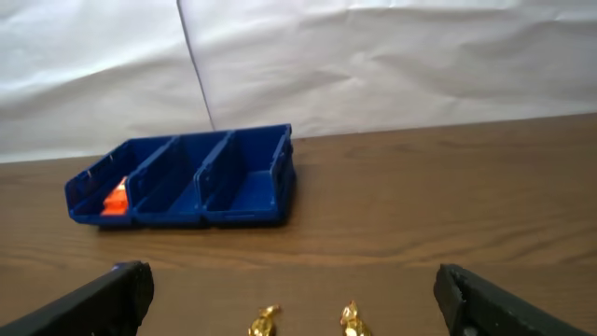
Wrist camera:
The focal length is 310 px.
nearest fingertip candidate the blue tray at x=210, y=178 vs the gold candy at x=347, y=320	gold candy
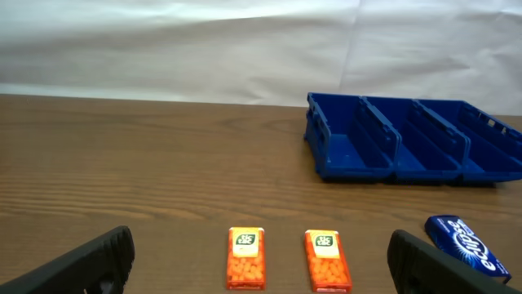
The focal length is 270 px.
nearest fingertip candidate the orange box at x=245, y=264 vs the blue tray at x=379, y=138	orange box
